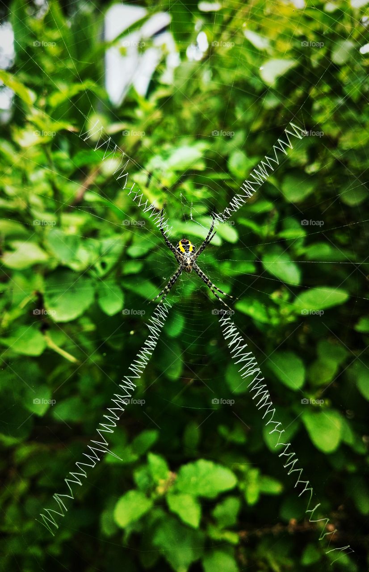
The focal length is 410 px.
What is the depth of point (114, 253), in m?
0.27
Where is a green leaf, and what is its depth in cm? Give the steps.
Pixel: (205, 479)
Opposite edges: (177, 478), (236, 479)
Size in pixels = √((236 - 177)² + (479 - 478)²) = 59 px
Actual size ≈ 3.8 cm
Depth = focal length × actual size / size in pixels = 410 × 3.8 / 59 = 26.4 cm
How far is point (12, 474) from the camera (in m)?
0.29
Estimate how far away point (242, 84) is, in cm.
29.0
